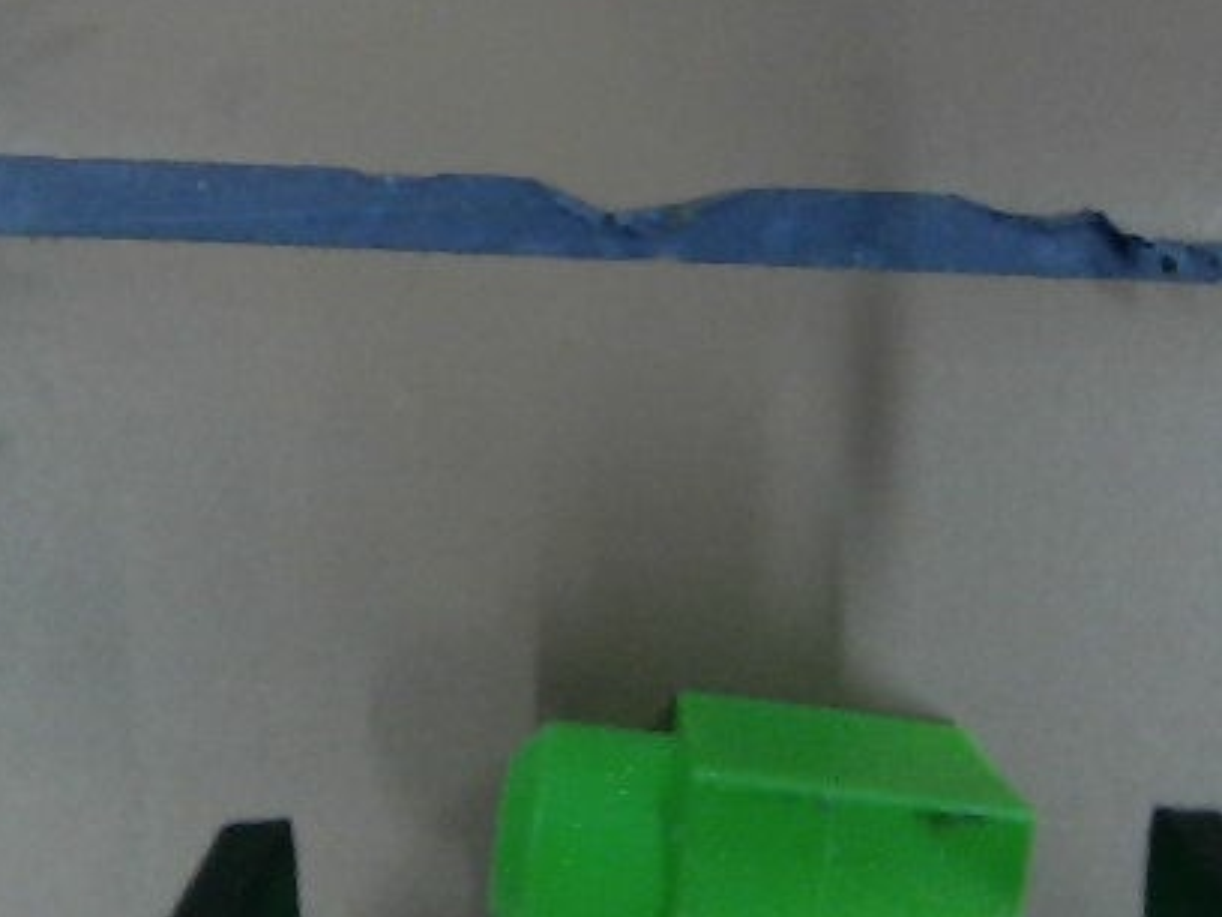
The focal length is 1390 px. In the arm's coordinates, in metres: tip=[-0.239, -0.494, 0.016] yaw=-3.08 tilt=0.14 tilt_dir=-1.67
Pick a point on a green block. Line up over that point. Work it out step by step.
Green block: pixel (819, 855)
Spot straight below the gripper: (713, 846)
Error right in the image ≈ 0.010 m
Error up in the image ≈ 0.002 m
Image right, in the arm's axes = (cos(yaw), sin(yaw)) = (cos(-3.08), sin(-3.08)) = (-0.998, -0.062)
Image up, in the arm's axes = (-sin(yaw), cos(yaw)) = (0.062, -0.998)
Move = error right × image right + error up × image up = 0.010 × (-0.998, -0.062) + 0.002 × (0.062, -0.998) = (-0.010, -0.003) m
Goal = tip + move = (-0.239, -0.494) + (-0.010, -0.003) = (-0.249, -0.497) m
Length of the move = √((-0.010)² + (-0.003)²) = 0.010 m
Lined up before moving (within 0.02 m)? 0.010 < 0.02, so yes
